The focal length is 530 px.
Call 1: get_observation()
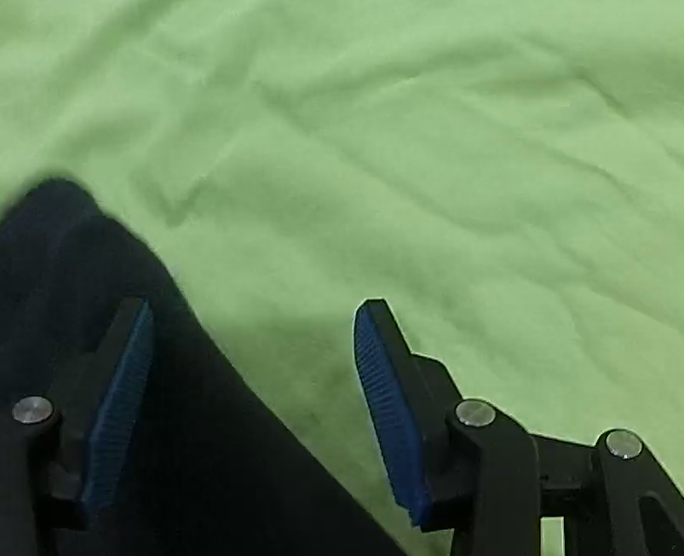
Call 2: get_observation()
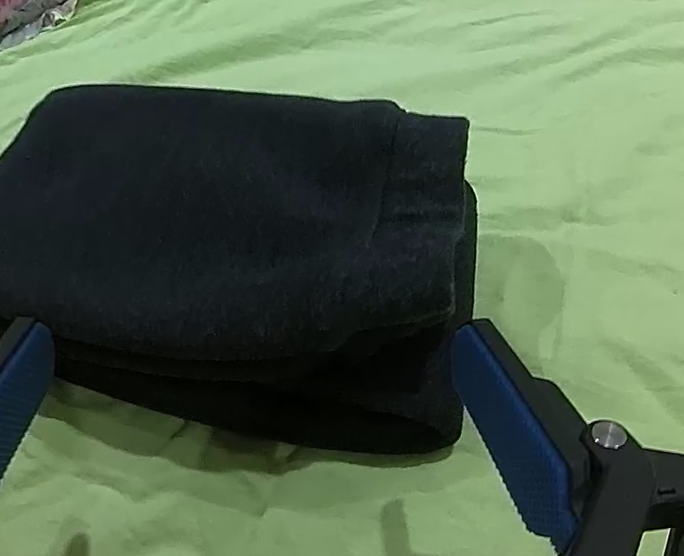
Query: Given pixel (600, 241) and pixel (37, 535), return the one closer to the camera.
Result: The nearer one is pixel (37, 535).
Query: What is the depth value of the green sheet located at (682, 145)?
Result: The camera is 24.8cm from the green sheet located at (682, 145).
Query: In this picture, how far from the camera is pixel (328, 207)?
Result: It's about 18.1cm away.
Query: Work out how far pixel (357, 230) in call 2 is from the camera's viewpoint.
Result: 17.5cm, roughly.
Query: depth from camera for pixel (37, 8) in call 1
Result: It's roughly 23.8cm from the lens.
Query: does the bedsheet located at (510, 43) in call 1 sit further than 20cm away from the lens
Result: no
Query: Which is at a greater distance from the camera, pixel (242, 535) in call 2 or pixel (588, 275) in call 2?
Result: Looks like pixel (588, 275) in call 2.
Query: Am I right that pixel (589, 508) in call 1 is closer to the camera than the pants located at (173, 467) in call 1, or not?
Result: yes
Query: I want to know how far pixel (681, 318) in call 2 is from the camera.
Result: It's about 18.5cm away.
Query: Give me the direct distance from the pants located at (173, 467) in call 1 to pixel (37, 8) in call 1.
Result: roughly 26.7cm
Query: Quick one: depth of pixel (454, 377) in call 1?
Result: Somewhere near 14.0cm.
